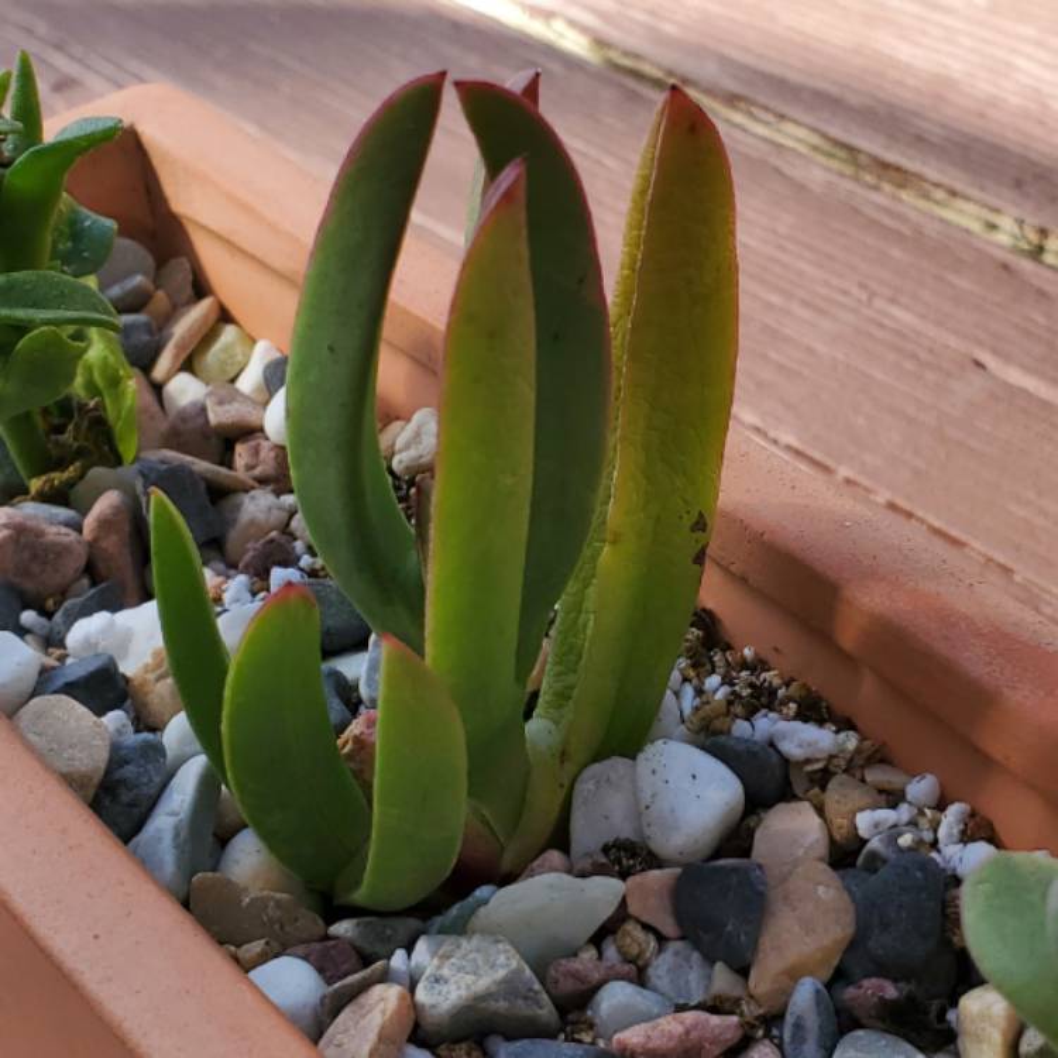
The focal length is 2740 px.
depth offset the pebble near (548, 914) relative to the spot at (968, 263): -0.119 m
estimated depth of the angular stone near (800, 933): 0.359 m
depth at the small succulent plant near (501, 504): 0.312 m
